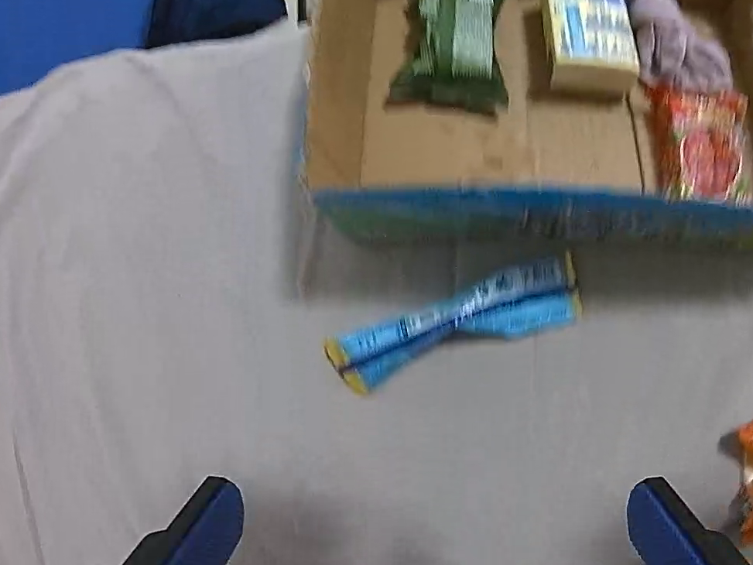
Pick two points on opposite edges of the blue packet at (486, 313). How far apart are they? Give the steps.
Physical span ≈ 16.9 cm
Edges: (334, 366), (574, 283)
Span in the image = √((574 − 334)² + (366 − 283)²) = 254 px
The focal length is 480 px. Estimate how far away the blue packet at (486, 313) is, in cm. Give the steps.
Distance from the camera = focal length × physical span / span in the image = 480 × 16.9 / 254 = 31.9 cm
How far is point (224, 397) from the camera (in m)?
0.317
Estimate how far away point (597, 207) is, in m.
0.229
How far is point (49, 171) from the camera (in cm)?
34.5
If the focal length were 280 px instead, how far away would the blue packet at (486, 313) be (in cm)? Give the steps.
Distance from the camera = focal length × physical span / span in the image = 280 × 16.9 / 254 = 18.6 cm
